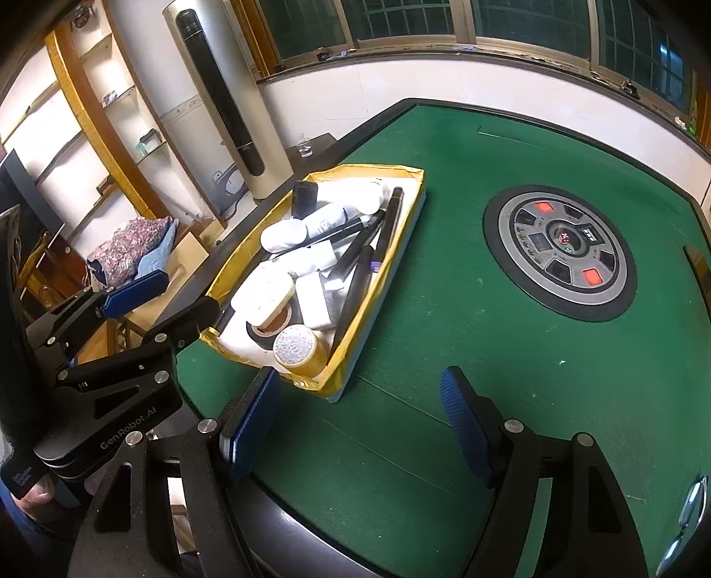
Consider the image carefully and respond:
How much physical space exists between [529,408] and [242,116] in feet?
6.09

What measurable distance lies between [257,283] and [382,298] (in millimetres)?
125

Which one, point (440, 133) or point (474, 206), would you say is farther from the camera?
point (440, 133)

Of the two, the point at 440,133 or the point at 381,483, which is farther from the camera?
the point at 440,133

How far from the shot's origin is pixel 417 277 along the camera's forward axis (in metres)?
0.28

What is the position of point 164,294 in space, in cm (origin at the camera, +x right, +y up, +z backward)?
(-110.8, 4.3, -127.6)

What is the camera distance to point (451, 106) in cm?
54.0

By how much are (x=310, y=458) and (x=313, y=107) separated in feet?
6.17

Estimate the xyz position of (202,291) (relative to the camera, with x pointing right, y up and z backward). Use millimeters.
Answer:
(-217, 15, -336)

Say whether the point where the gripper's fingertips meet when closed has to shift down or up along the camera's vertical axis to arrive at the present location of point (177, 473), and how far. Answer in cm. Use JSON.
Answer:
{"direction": "down", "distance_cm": 2.0}

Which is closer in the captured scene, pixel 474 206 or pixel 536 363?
pixel 536 363

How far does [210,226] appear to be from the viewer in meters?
1.68

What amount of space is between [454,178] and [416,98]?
0.46 metres

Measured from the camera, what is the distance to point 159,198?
4.373 ft

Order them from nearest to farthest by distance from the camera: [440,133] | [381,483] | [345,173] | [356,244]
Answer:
[381,483], [356,244], [345,173], [440,133]

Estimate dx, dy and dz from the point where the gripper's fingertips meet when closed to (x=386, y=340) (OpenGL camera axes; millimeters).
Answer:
(25, 0, -125)

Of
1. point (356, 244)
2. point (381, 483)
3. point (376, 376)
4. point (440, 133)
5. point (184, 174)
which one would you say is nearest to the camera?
point (381, 483)

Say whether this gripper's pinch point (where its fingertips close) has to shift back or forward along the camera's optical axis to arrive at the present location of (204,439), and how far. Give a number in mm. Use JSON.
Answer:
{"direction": "back", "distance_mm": 61}

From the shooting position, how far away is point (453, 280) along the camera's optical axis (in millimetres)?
274

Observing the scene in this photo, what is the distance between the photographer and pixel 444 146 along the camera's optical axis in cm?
42.9

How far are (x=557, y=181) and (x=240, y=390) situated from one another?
1.756 feet

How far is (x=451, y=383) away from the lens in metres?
0.11

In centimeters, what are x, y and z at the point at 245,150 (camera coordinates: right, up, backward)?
(-72.8, 97.5, -146.3)

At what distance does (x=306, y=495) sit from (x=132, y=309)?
0.20m

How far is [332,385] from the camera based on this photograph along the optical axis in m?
0.20

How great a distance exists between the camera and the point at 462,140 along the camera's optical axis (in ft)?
1.42

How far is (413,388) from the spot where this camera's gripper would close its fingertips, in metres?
0.11
